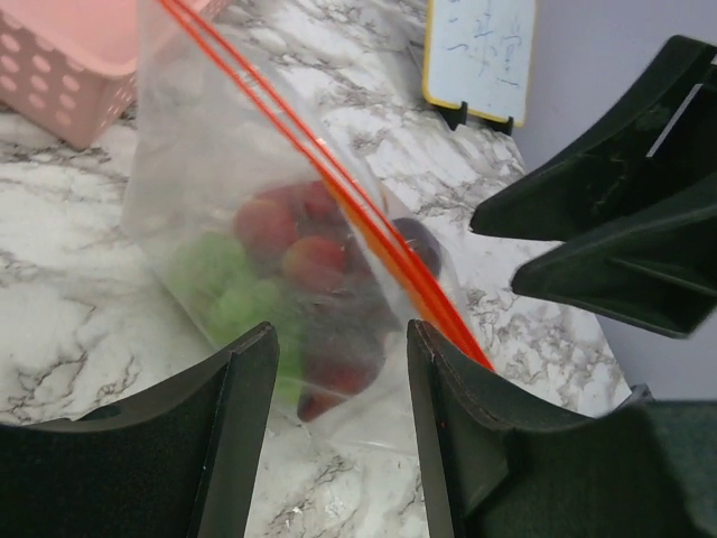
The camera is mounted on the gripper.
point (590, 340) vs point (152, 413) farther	point (590, 340)
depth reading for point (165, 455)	62 mm
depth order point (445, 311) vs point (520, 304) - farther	point (520, 304)
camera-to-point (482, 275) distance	533 mm
